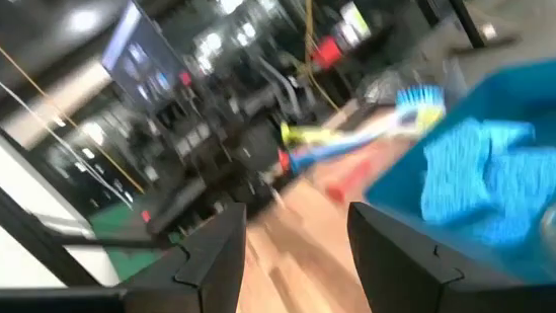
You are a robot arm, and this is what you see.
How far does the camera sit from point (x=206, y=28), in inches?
Depth: 139.7 inches.
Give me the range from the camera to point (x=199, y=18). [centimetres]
Approximately 351.1 centimetres.
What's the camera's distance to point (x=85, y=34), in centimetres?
Around 317.6 centimetres.
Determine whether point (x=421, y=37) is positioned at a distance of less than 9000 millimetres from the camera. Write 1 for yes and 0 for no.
1
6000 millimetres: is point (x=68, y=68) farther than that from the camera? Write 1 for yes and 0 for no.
0
